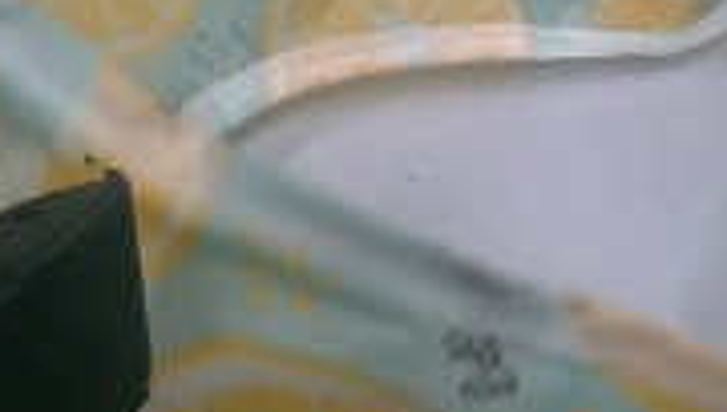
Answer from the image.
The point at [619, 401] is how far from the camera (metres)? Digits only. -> 0.134
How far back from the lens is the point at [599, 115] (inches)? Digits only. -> 6.9
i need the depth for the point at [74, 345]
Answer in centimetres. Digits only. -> 7.9
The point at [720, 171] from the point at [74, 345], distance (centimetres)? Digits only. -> 13.0
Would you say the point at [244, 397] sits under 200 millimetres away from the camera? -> yes
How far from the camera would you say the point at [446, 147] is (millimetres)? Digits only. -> 169
